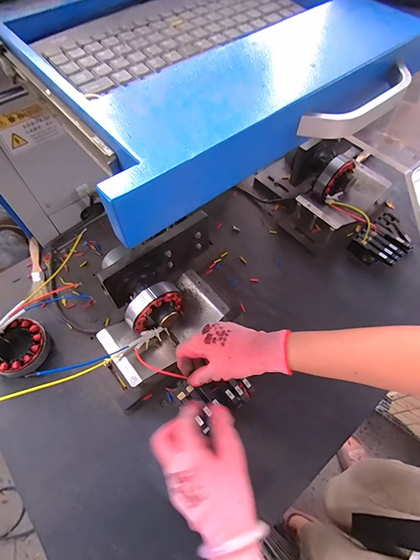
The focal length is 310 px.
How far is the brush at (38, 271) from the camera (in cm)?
57.0
